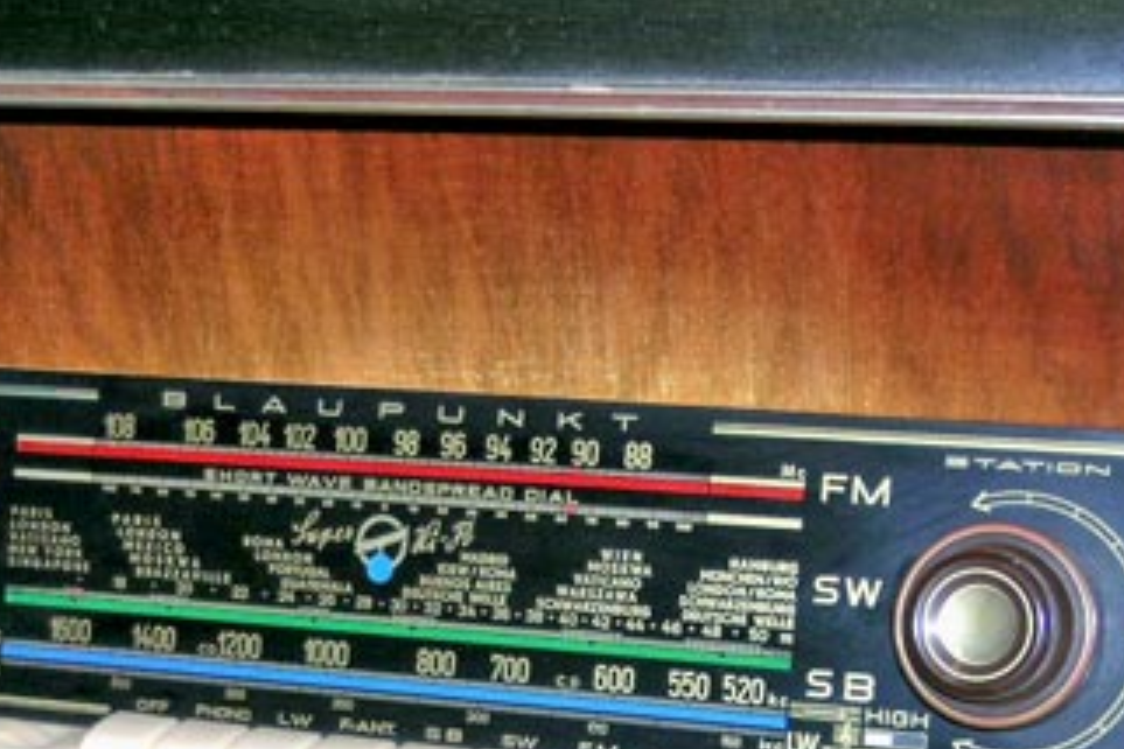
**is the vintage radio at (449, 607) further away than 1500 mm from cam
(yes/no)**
no

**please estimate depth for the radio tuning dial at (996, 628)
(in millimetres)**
996 mm

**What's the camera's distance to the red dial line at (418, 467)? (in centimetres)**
106.8 cm

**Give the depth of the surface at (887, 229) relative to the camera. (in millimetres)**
1015 mm

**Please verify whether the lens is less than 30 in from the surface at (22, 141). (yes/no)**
no

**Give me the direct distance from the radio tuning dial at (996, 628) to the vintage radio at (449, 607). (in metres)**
0.171 m

